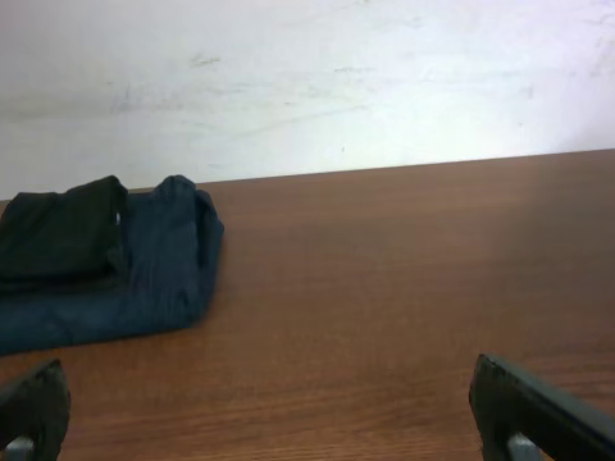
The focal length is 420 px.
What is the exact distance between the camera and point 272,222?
1.671 feet

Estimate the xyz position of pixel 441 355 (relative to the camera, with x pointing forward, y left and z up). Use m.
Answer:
(0.322, -0.100, -0.094)

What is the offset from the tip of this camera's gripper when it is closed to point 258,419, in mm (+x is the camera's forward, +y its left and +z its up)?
(179, 24, -92)

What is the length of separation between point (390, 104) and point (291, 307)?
362mm

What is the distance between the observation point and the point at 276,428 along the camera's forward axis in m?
0.268

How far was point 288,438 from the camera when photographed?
262 millimetres

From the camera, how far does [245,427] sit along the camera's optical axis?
269 mm

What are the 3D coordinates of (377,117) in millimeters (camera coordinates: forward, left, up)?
(606, -99, 162)

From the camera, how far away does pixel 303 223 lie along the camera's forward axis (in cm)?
50.4

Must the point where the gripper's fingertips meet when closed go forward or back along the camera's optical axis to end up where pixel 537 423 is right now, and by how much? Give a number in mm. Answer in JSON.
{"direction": "back", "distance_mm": 19}

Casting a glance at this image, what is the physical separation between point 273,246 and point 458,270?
0.621ft

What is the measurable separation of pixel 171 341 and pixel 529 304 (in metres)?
0.306

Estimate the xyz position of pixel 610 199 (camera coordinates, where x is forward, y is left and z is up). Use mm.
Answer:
(532, -366, 38)

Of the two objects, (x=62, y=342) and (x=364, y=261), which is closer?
(x=62, y=342)

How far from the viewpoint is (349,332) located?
1.126 ft

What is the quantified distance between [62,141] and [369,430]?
550mm

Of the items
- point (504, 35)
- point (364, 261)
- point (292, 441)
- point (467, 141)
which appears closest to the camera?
point (292, 441)

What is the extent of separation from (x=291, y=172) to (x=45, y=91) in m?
0.357

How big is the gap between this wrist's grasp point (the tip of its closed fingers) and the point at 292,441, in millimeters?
193

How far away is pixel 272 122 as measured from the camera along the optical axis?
1.937 feet

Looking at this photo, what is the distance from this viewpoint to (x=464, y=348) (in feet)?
1.074

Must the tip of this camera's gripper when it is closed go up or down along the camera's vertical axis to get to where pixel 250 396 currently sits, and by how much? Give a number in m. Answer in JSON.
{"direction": "down", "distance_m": 0.083}

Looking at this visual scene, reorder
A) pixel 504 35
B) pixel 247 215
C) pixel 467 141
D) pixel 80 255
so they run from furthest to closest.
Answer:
pixel 467 141 > pixel 504 35 > pixel 247 215 > pixel 80 255

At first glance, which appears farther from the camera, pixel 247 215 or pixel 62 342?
pixel 247 215

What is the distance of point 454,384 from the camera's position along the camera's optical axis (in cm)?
29.8

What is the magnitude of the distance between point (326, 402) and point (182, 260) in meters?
0.178
